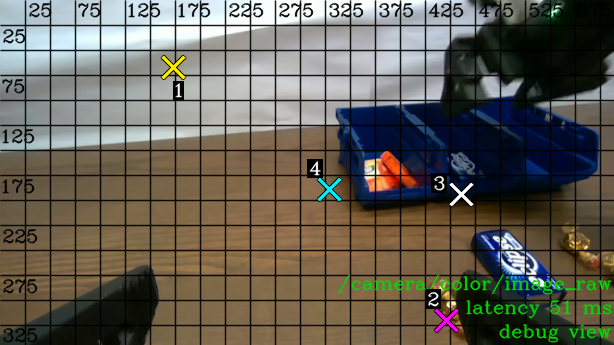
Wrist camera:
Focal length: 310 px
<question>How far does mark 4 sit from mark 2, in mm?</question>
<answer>220 mm</answer>
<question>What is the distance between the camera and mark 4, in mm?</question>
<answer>438 mm</answer>
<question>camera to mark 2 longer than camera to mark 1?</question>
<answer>no</answer>
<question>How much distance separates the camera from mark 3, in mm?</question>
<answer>384 mm</answer>
